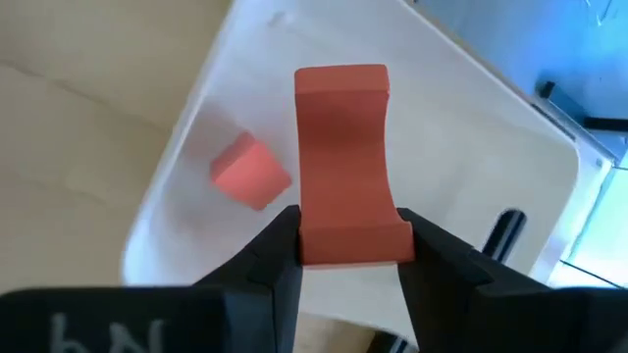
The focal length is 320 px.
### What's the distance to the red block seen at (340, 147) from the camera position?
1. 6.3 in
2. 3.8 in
2

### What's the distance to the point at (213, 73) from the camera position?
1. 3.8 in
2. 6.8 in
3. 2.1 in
2

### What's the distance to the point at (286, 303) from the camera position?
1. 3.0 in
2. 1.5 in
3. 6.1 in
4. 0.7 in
1

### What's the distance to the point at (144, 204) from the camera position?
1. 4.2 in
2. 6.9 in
2

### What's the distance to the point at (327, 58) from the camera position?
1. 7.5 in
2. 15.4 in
1

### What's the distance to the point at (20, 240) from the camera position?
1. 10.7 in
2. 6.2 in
2

